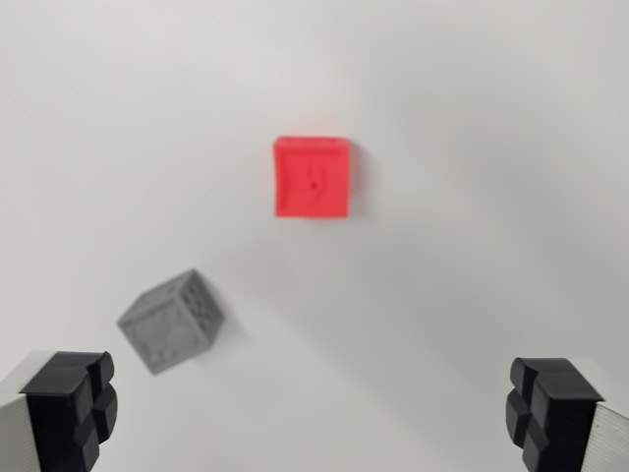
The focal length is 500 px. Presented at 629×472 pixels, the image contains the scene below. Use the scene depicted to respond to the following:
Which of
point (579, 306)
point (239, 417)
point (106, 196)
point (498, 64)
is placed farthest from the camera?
point (239, 417)

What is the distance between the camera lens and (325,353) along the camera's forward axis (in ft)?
1.492

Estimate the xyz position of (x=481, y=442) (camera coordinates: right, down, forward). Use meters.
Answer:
(0.152, 0.197, 0.482)

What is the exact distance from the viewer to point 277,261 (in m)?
0.430

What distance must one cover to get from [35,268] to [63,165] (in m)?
0.096

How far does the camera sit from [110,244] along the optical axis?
1.395ft

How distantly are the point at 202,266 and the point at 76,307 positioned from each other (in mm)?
119

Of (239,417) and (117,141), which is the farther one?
(239,417)

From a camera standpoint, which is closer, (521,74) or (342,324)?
(521,74)

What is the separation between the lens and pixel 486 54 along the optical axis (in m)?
0.384

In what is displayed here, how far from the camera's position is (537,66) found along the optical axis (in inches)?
15.23

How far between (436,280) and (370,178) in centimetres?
10.9

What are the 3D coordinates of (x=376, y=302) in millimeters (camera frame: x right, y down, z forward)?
(48, 58, 441)

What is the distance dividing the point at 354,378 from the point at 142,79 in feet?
1.026

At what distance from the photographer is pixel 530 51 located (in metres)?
0.384

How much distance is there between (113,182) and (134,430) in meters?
0.238

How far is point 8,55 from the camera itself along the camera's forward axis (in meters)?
0.383

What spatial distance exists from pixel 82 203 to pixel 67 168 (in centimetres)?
3.0

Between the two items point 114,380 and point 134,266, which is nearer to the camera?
point 134,266

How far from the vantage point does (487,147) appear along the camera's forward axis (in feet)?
1.325

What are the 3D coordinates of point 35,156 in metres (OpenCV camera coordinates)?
(-0.231, -0.065, 0.404)

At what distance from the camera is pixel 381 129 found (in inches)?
15.72

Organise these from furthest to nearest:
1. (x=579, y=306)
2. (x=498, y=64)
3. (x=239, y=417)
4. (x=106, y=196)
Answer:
(x=239, y=417) > (x=579, y=306) > (x=106, y=196) > (x=498, y=64)
